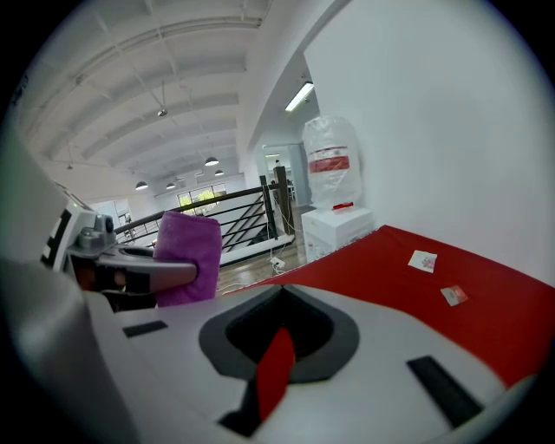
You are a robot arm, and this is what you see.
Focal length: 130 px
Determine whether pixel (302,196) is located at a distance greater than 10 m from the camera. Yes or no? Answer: No
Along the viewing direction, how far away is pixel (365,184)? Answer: About 0.64 m
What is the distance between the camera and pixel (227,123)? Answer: About 3.62 m
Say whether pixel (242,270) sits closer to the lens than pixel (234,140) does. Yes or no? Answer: Yes
